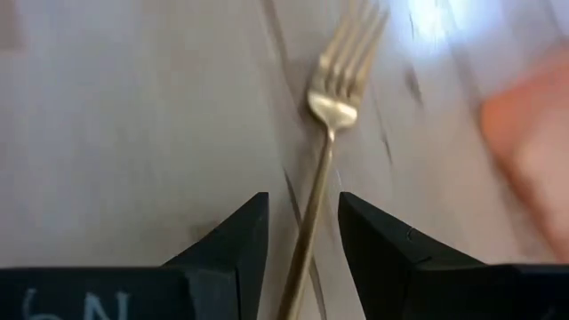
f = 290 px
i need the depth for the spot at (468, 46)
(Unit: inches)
7.0 in
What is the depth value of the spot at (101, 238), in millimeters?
105 mm
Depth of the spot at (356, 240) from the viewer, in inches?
3.6 in
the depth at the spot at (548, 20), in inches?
8.1 in
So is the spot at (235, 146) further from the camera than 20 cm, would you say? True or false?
false
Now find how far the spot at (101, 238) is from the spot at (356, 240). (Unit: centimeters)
9.1 cm
